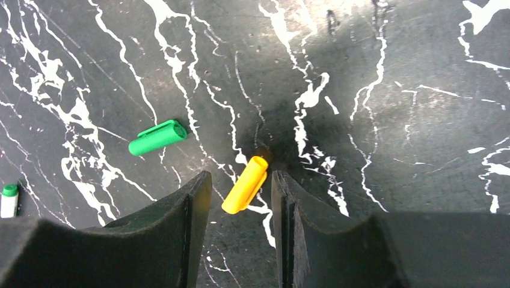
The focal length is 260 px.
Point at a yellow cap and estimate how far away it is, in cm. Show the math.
Location: (254, 175)
Endpoints: (230, 213), (264, 159)
Apparent size = √((264 - 230)² + (213 - 159)²) = 64 px
Physical size ≈ 4.1 cm
Depth = focal length · physical size / apparent size = 260 · 4.1 / 64 = 16.7 cm
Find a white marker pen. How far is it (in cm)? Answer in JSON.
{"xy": [9, 192], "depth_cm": 22.6}
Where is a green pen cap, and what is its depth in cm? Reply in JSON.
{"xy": [167, 133], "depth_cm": 15.8}
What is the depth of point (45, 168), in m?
0.215
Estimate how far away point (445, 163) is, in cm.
13.4
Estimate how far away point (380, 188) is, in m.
0.148
